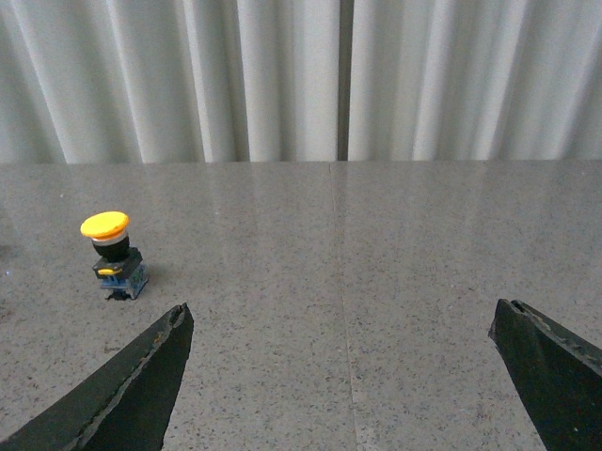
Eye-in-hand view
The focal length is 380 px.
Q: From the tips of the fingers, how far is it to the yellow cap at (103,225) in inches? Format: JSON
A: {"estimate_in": 10.9}
